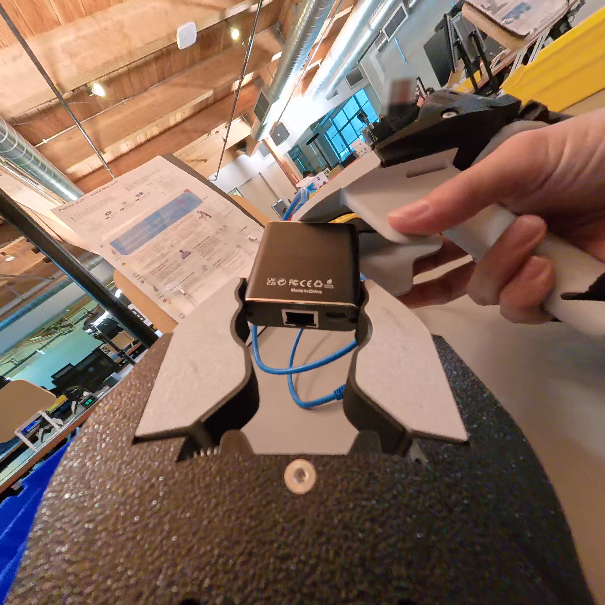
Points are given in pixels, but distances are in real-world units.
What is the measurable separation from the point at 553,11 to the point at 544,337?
4.200 feet

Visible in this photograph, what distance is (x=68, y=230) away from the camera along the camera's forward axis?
13.458 feet

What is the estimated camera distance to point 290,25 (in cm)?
433.1

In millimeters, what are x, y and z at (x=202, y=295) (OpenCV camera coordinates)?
(-202, -14, 511)

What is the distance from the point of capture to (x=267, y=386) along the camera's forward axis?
0.359m

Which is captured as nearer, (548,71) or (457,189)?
(457,189)

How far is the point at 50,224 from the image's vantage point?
372.9cm

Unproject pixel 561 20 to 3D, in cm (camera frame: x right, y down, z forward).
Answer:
(310.5, -338.1, 304.4)

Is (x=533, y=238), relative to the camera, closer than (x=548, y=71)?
Yes

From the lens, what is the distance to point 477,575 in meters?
0.038

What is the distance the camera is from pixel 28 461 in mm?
1363

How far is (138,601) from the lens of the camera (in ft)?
0.118

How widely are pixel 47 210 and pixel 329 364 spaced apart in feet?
16.301

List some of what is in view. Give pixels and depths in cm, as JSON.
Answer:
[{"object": "yellow bin", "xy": [556, 68], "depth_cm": 46.0}, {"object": "small black switch", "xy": [304, 258], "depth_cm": 12.6}, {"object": "black pole", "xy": [75, 271], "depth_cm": 75.4}]

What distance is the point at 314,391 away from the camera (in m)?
0.281

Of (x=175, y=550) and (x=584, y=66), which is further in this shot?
(x=584, y=66)

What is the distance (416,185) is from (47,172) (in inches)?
154.45
